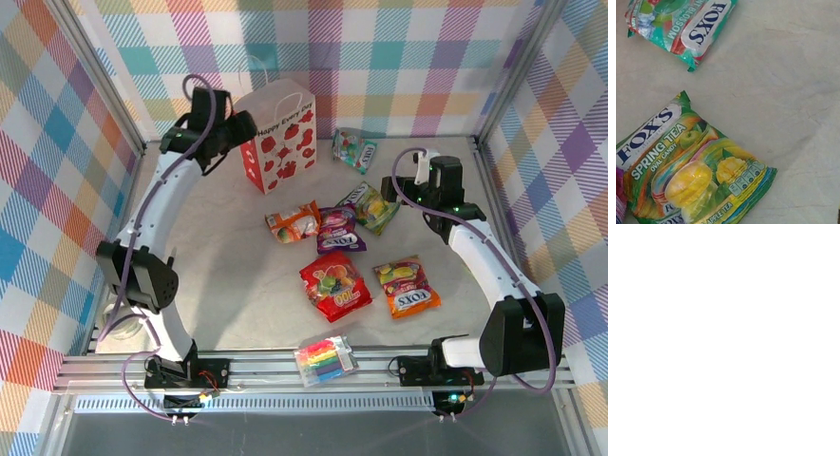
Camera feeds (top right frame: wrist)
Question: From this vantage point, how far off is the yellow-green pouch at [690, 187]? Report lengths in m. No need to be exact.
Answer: 0.27 meters

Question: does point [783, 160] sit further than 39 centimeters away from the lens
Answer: No

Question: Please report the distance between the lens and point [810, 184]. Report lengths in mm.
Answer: 297 millimeters

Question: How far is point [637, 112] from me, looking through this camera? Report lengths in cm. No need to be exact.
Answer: 35 centimeters

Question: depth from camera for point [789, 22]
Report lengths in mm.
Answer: 391 millimeters

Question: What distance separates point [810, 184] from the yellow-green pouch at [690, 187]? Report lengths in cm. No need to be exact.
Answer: 12 centimeters

